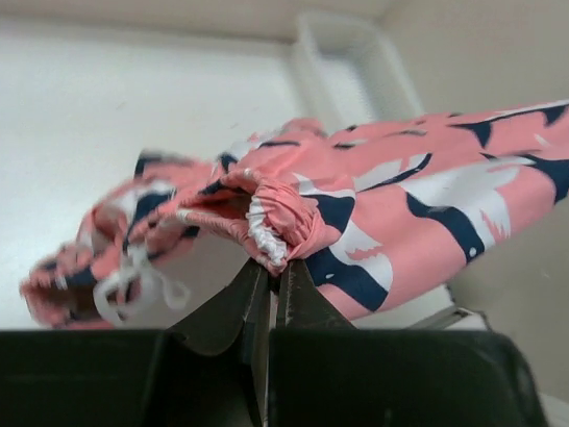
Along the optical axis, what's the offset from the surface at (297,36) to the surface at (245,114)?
Approx. -12.5cm
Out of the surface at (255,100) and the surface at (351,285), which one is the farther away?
The surface at (255,100)
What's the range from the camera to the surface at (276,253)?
Approx. 12.6cm
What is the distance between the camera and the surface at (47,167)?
Approx. 58.4cm
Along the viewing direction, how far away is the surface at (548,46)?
Approx. 70.9cm
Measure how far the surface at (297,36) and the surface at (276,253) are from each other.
Approx. 90.1cm
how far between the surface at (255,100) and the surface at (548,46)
Approx. 55.3cm
